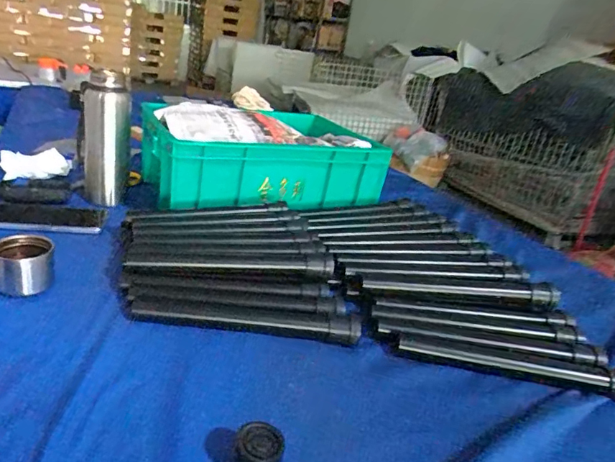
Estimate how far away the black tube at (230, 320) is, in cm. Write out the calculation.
Edge pixels: (129, 304), (361, 331)
Real size ~ 25.8 cm
Apparent size = sqrt((361 - 129)**2 + (331 - 304)**2) = 234 px
Focal length ~ 450 px
Distance from the camera = focal length * real size / apparent size = 450 * 25.8 / 234 = 49.6 cm
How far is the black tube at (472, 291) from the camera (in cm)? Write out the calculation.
Edge pixels: (360, 282), (561, 295)
Real size ~ 25.4 cm
Apparent size = sqrt((561 - 360)**2 + (295 - 282)**2) = 201 px
Distance from the camera = focal length * real size / apparent size = 450 * 25.4 / 201 = 56.9 cm
